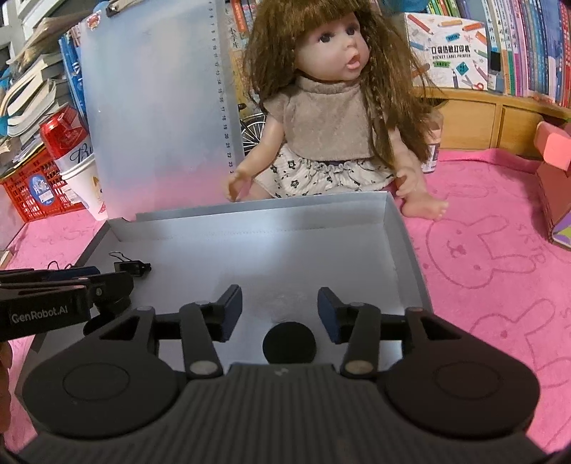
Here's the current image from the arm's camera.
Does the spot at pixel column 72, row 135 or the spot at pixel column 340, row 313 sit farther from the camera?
The spot at pixel column 72, row 135
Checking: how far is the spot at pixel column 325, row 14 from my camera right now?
0.15 m
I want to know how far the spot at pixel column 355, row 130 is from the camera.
0.22 m
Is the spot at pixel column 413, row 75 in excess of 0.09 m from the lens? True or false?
True
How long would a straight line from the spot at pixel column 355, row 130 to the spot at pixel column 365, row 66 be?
0.06 m
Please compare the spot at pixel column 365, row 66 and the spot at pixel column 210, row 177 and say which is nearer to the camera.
The spot at pixel column 365, row 66
